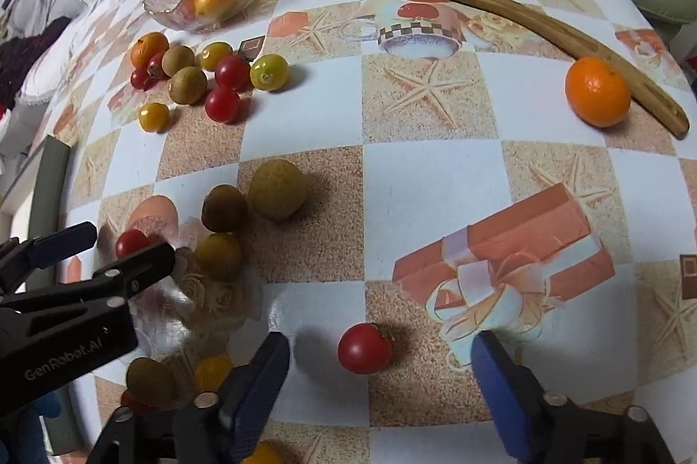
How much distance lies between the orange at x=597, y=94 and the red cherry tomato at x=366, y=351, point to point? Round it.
0.16 metres
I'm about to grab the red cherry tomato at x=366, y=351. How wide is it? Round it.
0.02 metres
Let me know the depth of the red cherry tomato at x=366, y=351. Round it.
0.11 metres
